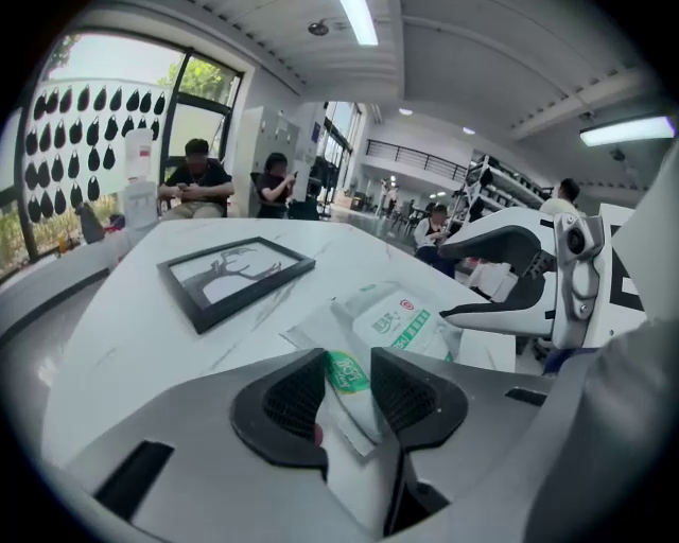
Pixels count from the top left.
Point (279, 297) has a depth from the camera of 7.5 in.
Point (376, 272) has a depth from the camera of 13.1 in.
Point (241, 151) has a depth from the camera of 65.5 in.
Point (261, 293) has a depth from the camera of 7.0 in.
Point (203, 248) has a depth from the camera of 9.3 in.
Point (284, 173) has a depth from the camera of 69.5 in.
